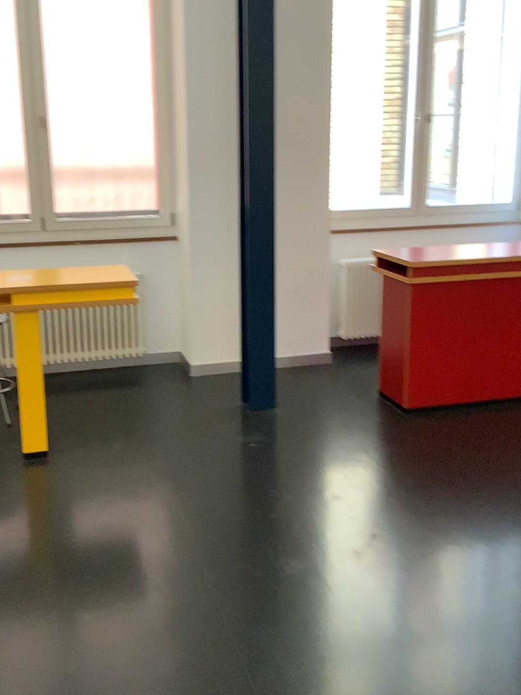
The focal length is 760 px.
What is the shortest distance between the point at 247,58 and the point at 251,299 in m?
1.32

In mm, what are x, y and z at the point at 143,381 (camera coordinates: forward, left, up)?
(4976, 762, -221)

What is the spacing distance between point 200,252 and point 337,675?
3.12m

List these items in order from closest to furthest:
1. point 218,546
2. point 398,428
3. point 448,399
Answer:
point 218,546
point 398,428
point 448,399

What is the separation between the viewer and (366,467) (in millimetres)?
3733

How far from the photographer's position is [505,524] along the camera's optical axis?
10.5ft

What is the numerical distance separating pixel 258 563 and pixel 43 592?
0.78 m

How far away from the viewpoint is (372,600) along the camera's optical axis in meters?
2.71

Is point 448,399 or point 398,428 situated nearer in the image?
point 398,428

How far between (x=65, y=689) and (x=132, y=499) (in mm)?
1172

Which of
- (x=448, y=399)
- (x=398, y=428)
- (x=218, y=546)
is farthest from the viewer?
(x=448, y=399)

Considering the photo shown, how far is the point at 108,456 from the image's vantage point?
12.5 feet

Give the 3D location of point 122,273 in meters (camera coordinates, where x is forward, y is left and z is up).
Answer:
(3.85, 0.70, 0.37)

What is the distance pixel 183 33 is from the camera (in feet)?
15.5

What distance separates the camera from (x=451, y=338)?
447 cm

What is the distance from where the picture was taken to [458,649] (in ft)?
8.06

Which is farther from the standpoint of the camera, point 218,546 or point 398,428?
point 398,428

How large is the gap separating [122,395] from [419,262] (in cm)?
197

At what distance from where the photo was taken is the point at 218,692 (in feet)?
7.44

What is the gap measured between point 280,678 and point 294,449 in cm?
167

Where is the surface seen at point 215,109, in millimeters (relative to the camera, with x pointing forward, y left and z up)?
(4751, 285, 1511)

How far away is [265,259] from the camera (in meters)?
4.29
